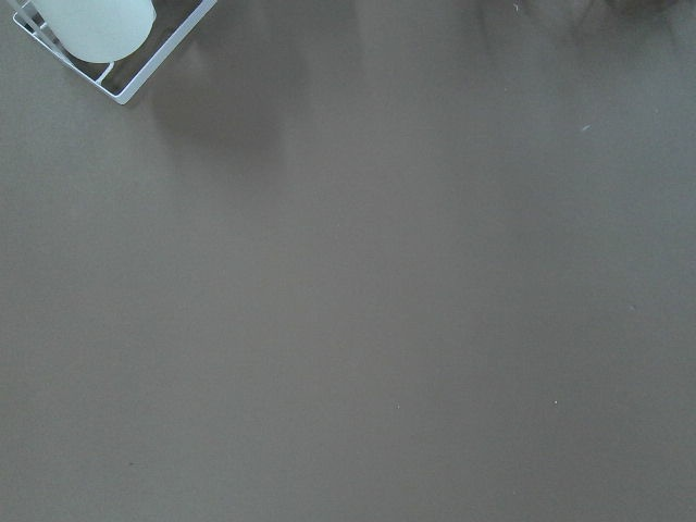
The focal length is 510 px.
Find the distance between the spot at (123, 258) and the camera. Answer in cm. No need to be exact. Close to 43 centimeters.
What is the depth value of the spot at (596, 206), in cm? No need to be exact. I'd say 45 centimeters.
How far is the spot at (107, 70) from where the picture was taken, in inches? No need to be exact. 18 inches, roughly.
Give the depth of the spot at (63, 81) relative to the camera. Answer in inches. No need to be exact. Maybe 18 inches.
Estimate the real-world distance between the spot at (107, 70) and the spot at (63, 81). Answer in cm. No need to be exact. roughly 4 centimeters
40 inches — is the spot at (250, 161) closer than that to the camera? Yep
